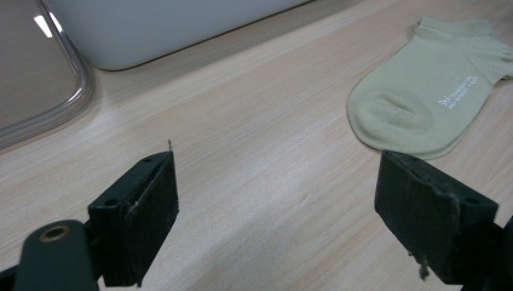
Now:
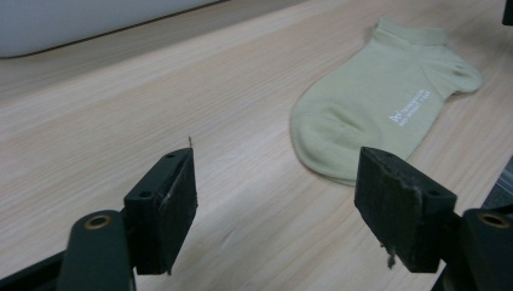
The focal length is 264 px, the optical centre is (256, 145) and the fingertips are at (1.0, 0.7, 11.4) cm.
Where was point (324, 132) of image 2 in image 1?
[379, 114]
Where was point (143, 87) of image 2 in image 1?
[222, 86]
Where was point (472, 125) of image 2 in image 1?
out of view
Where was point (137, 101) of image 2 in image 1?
[219, 97]
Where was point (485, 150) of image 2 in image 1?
out of view
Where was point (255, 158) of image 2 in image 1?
[319, 138]
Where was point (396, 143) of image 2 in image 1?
[446, 123]
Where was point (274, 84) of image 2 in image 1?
[329, 78]
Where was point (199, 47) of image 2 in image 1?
[262, 52]
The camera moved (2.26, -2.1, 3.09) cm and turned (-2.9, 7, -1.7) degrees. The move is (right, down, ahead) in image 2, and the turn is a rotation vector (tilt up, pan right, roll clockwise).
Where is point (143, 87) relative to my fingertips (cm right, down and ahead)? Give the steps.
Match in image 1: (222, 86)
Lens distortion: small
Corrected for the turn = (222, 86) rotated by (2.9, -7, 1.7) degrees = (190, 69)
Parallax in x = 190 − 143 = 47 px
Pixels from centre = 190 − 256 = -66 px
Depth = (focal length × move right − pixels from centre × move ahead) ÷ parallax = (264 × 2.26 − (-66) × 3.09) ÷ 47 = (596.64 − (-203.94)) ÷ 47 = 800.58 ÷ 47 = 17.0 cm
Right of the camera = (x − centre x) × depth ÷ focal length = (143 − 256) × 17.0 ÷ 264 = -7.3 cm
Down from the camera = (y − centre y) × depth ÷ focal length = (87 − 145) × 17.0 ÷ 264 = -3.7 cm
Offset = (right, down, depth) − fingertips = (-7.3, -3.7, 17.0) − (1.0, 0.7, 11.4) = (-8.3, -4.4, 5.6) cm
Is that point where the fingertips would close? no
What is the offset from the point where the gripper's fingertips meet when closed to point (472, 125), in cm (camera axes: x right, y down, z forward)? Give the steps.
Match in image 1: out of view, so can't triangulate
Estimated depth ≈ 20.0 cm
Right of the camera ≈ 16.6 cm
Down from the camera ≈ -1.6 cm
Offset = (right, down, depth) − fingertips = (16.6, -1.6, 20.0) − (1.0, 0.7, 11.4) = (15.6, -2.3, 8.6) cm
Is that point where the fingertips would close? no
